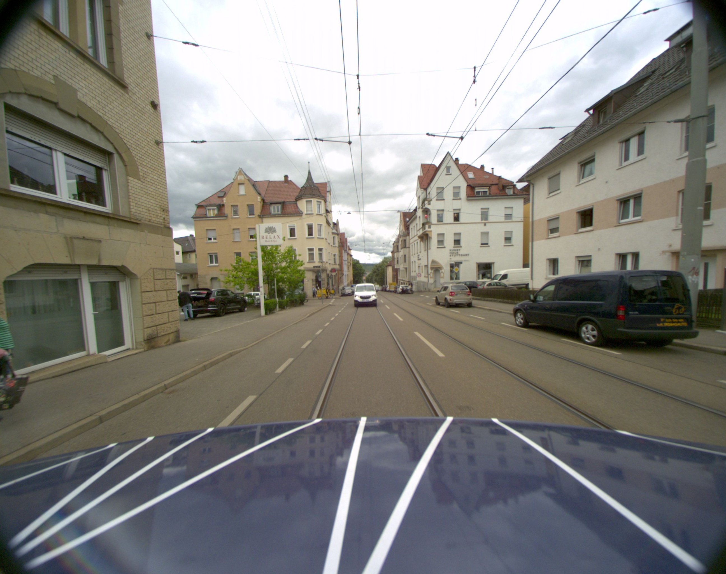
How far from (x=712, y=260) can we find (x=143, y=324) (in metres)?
19.5

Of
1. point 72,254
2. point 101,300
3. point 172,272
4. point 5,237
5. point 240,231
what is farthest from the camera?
point 240,231

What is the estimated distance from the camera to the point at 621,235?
43.0ft

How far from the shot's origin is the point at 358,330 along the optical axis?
32.5ft

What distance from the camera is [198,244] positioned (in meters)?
34.8

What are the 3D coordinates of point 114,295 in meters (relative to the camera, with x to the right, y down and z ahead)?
(-6.17, 0.15, 6.29)

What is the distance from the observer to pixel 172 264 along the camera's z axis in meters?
7.50

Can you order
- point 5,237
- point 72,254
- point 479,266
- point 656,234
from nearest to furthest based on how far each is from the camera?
1. point 5,237
2. point 72,254
3. point 656,234
4. point 479,266

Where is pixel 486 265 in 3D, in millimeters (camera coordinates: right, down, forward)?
(18661, -3713, 38909)

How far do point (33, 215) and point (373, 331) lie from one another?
27.8ft

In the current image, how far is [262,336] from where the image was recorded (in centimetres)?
918

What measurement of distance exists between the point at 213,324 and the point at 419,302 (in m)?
17.7

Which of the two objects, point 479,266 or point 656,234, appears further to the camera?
point 479,266

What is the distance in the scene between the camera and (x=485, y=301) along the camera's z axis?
1983 cm

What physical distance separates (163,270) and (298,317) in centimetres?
794

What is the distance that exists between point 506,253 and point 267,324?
33.0 meters

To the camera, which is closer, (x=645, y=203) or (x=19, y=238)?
(x=19, y=238)

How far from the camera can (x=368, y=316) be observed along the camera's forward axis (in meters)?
15.2

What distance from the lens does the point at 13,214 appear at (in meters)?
4.14

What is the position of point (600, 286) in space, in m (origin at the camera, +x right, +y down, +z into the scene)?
(5.40, -0.08, 5.83)

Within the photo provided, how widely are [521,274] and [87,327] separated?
35.6 metres

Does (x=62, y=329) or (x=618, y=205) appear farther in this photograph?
(x=618, y=205)

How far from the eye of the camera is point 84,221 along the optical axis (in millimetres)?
5160
